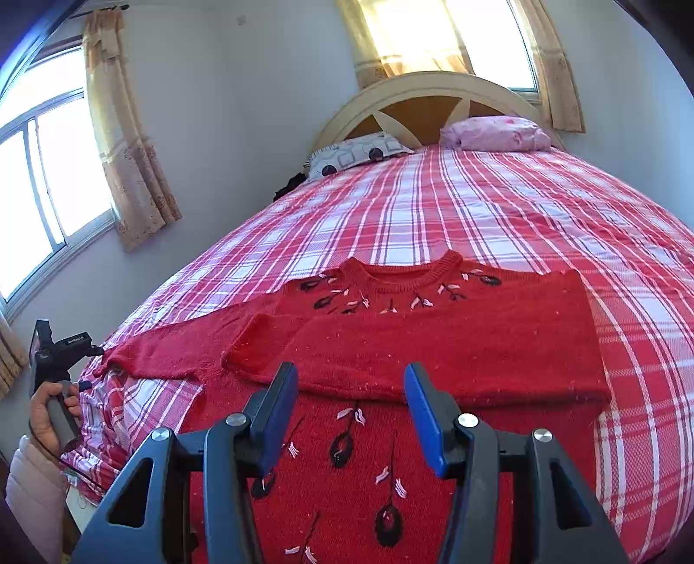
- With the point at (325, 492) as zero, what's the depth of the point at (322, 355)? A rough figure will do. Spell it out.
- Eleven centimetres.
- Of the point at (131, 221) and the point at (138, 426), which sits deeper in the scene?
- The point at (131, 221).
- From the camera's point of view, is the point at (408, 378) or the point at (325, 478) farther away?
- The point at (325, 478).
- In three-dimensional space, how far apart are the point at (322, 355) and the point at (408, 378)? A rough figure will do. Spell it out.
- Sixteen centimetres.
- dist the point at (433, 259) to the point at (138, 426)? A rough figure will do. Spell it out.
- Forty-eight centimetres.
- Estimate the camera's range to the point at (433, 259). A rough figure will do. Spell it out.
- Thirty-seven centimetres.
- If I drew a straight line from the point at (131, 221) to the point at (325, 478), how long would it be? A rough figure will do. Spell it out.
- One hundred fifty-six centimetres.
